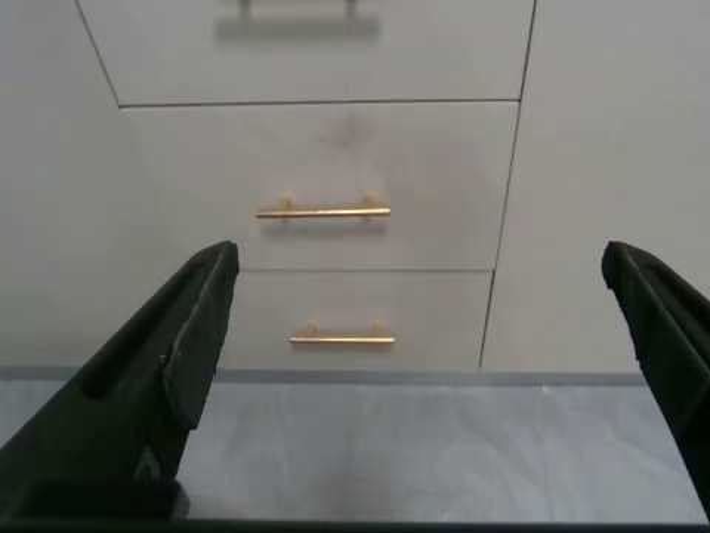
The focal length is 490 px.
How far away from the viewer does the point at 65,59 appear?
0.491 meters

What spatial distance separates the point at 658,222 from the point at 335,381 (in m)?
0.554

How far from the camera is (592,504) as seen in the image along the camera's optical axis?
0.690 metres

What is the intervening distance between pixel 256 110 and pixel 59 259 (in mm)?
386

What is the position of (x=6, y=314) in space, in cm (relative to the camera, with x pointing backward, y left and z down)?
(-78.5, 53.8, 7.5)

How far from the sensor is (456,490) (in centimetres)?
72.7

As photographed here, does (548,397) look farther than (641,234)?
Yes

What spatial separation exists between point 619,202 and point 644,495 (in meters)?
0.453

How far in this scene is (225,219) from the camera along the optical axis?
61.1 centimetres

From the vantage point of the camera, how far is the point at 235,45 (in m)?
0.463

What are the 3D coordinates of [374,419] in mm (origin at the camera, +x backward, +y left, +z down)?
(-805, -34, 255)

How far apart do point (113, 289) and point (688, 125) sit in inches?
29.68

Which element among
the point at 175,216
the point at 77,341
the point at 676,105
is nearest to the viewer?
the point at 676,105

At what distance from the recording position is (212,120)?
52.0 centimetres

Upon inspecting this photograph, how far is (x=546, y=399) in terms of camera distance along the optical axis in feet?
2.611

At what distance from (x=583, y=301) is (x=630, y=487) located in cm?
30.1

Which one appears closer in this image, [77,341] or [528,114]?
[528,114]

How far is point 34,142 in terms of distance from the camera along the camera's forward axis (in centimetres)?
56.2

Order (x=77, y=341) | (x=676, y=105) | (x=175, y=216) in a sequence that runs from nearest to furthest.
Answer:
1. (x=676, y=105)
2. (x=175, y=216)
3. (x=77, y=341)

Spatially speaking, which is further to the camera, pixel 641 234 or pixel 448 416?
pixel 448 416

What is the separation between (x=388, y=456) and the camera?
0.769 m

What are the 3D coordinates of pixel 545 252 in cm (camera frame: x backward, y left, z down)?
(-60.0, -24.2, -1.8)

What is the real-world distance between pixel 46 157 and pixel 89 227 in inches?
3.99
